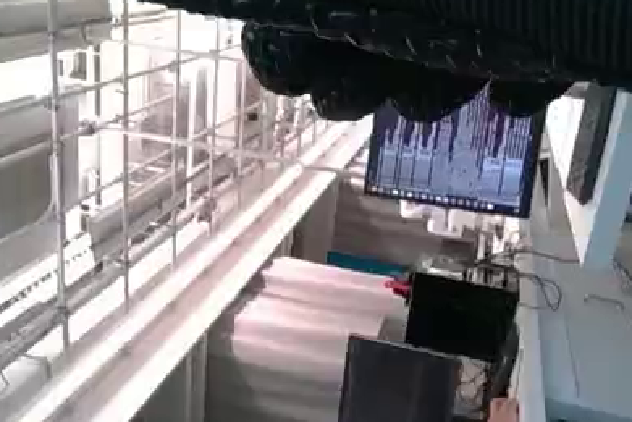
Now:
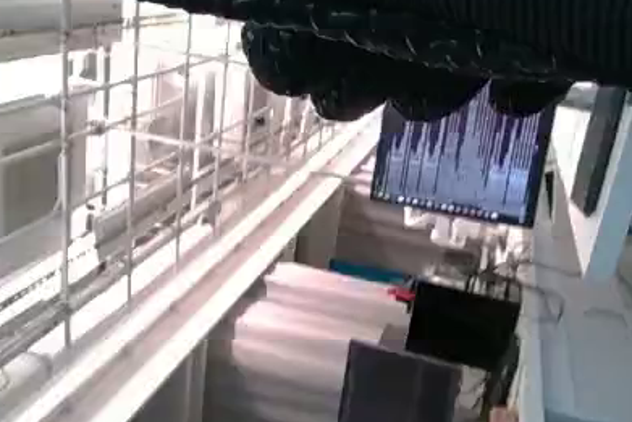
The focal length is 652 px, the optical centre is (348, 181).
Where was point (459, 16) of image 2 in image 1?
on the gripper
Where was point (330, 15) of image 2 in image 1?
on the gripper
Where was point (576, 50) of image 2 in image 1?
on the gripper
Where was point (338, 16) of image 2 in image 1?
on the gripper
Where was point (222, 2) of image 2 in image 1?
on the gripper
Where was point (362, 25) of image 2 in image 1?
on the gripper
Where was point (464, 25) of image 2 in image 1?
on the gripper
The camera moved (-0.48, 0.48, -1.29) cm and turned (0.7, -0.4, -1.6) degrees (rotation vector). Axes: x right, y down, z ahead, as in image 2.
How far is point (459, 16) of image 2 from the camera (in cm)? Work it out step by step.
In image 1: it moves with the camera, so can't triangulate
Depth ≈ 6.3 cm
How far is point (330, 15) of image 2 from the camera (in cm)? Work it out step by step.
In image 1: it moves with the camera, so can't triangulate
Depth ≈ 6.8 cm
